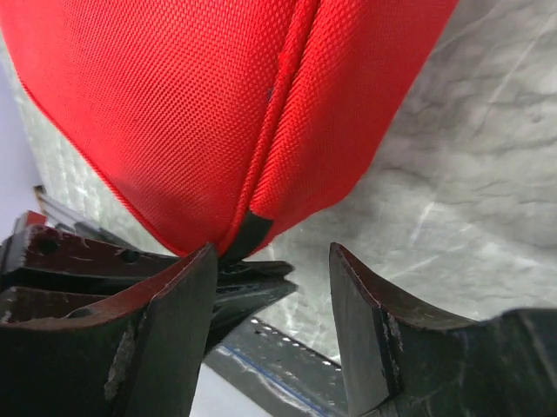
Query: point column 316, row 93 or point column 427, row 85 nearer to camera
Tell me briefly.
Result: Going with point column 316, row 93.
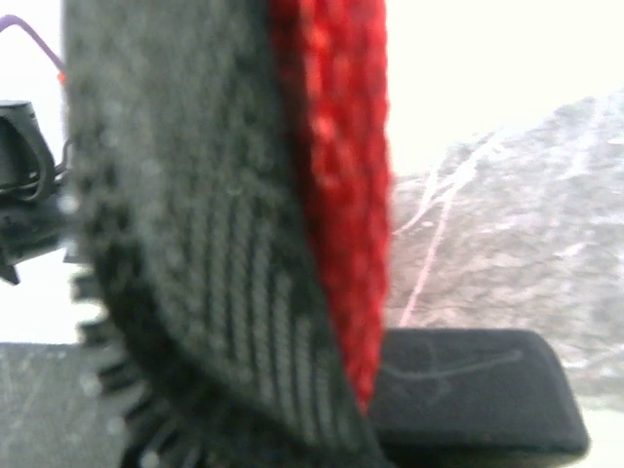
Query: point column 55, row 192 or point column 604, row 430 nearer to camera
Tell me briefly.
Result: Going with point column 604, row 430.
